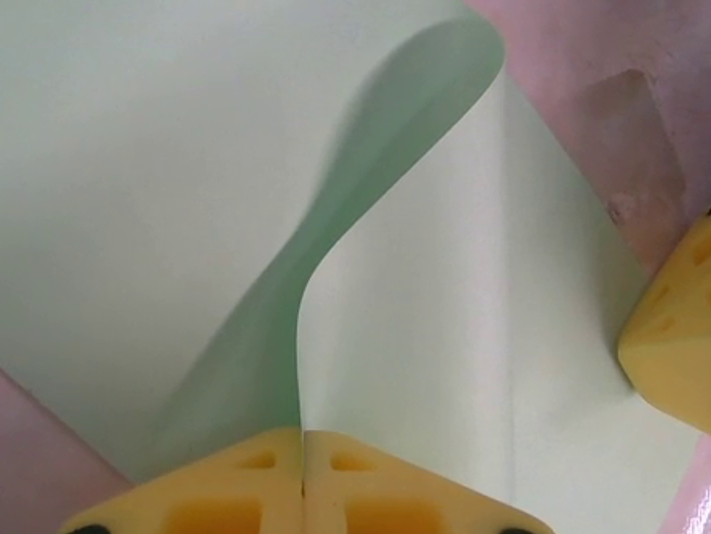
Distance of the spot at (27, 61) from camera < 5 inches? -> Yes
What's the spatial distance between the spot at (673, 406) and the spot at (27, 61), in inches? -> 5.0
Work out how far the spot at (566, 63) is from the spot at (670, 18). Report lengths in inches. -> 1.4
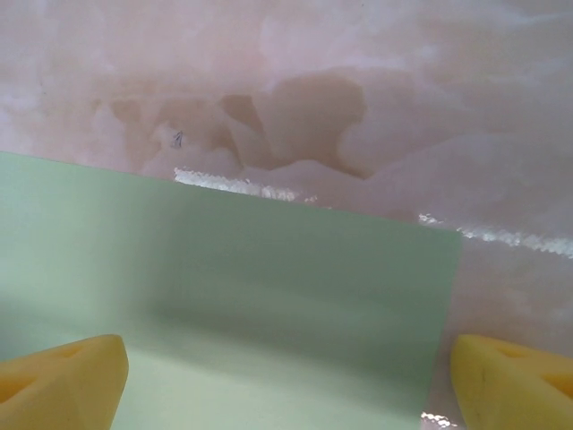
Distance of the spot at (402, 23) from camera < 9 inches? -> Yes
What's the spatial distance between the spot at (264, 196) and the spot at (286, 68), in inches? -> 1.4
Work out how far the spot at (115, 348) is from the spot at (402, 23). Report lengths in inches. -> 4.4
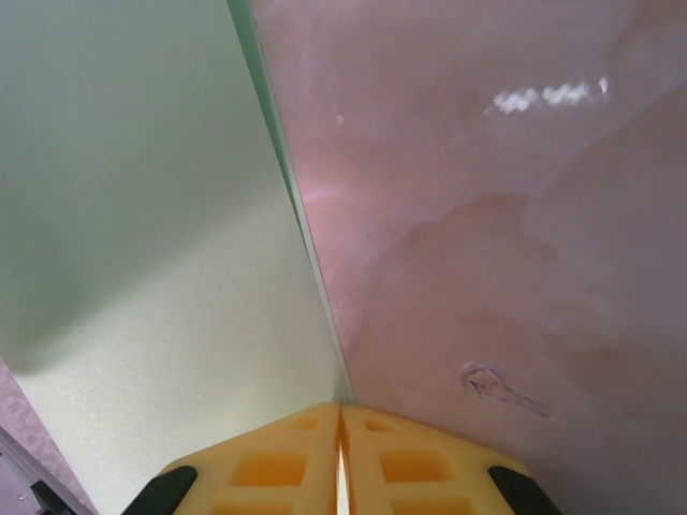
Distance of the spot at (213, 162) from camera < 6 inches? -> Yes
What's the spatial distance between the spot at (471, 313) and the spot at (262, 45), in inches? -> 2.1
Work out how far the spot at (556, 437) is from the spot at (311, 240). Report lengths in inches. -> 2.0
